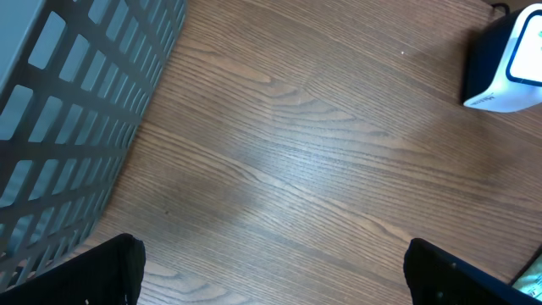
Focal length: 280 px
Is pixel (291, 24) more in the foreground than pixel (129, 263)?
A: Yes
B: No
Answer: B
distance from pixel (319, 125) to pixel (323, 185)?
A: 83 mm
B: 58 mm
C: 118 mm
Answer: A
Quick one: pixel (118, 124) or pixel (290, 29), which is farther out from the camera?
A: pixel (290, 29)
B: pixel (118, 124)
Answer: A
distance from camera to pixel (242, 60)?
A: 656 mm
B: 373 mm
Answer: B
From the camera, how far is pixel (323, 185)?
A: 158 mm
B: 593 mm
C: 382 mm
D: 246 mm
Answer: C
